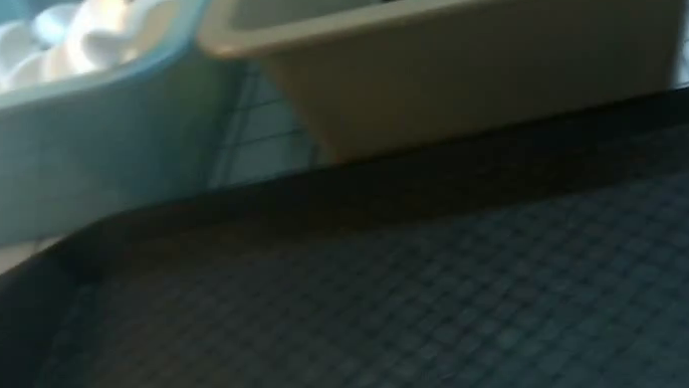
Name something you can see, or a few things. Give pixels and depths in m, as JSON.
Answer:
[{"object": "tray", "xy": [462, 341], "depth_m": 0.334}]

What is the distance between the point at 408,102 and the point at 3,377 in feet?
0.665

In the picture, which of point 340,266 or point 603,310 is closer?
point 603,310

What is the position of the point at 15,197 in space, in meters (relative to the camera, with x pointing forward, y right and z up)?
(0.469, -0.157, -0.002)

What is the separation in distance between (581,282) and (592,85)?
0.113 m

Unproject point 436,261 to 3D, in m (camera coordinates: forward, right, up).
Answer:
(0.375, 0.038, -0.028)

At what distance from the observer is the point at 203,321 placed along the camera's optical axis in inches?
15.56

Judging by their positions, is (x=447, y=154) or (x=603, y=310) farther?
(x=447, y=154)

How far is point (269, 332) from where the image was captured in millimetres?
375

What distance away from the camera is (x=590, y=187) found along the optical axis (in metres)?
0.380

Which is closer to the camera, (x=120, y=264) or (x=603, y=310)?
(x=603, y=310)

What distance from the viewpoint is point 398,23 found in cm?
37.4

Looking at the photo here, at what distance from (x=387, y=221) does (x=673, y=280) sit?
0.135 m

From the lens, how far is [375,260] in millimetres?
389

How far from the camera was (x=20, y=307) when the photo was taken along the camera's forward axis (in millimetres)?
409

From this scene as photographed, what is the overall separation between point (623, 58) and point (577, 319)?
134mm

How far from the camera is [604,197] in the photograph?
37.1 centimetres

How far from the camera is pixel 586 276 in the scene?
33.8cm
